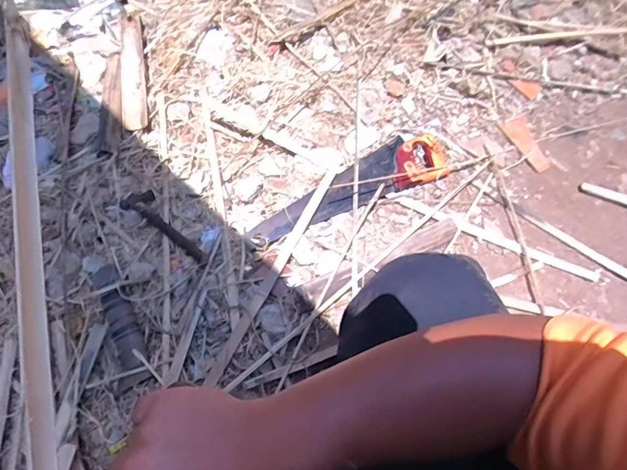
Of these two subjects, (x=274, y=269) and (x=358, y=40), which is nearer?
(x=274, y=269)

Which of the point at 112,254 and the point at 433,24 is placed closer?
the point at 112,254

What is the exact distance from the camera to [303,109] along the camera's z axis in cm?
103.2

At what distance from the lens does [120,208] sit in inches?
34.82

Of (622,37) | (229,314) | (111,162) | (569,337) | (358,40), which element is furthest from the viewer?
(622,37)

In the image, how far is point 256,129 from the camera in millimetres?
988

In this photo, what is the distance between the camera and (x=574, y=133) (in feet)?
3.604

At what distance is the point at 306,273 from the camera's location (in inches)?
33.37

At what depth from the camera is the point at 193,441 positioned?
0.292 m

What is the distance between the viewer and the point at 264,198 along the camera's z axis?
3.002 feet

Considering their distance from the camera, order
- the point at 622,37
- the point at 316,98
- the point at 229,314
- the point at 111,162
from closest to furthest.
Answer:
the point at 229,314 → the point at 111,162 → the point at 316,98 → the point at 622,37

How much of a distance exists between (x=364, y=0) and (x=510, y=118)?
0.528m

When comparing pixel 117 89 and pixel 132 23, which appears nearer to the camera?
pixel 117 89

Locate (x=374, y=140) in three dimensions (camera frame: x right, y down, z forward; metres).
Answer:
(0.146, -0.227, 1.012)

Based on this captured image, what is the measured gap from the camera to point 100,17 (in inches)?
45.79

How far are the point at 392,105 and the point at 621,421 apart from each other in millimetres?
920

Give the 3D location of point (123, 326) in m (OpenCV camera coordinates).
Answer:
(-0.345, 0.166, 0.775)

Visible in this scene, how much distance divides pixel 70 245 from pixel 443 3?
1.143m

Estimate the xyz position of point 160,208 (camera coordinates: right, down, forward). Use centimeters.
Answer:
(-32.2, -5.7, 89.8)

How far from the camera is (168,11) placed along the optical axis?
117.3 centimetres

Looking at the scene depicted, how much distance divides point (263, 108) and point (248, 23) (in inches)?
11.48

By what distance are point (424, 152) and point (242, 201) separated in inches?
17.10

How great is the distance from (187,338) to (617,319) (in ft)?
2.778
